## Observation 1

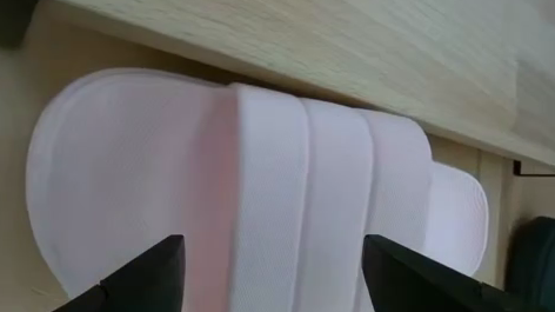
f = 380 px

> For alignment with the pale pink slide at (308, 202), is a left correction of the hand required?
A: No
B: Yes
A
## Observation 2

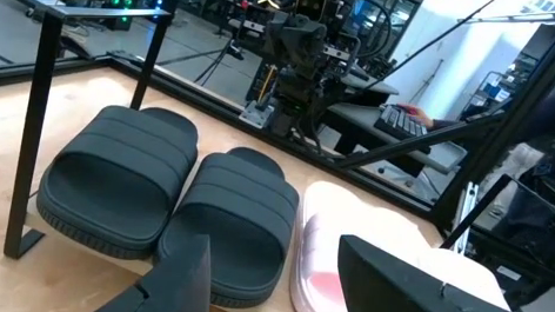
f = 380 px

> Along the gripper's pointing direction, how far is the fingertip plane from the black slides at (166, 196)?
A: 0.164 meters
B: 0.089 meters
A
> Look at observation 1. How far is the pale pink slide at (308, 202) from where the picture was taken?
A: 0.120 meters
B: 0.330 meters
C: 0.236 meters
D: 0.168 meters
A
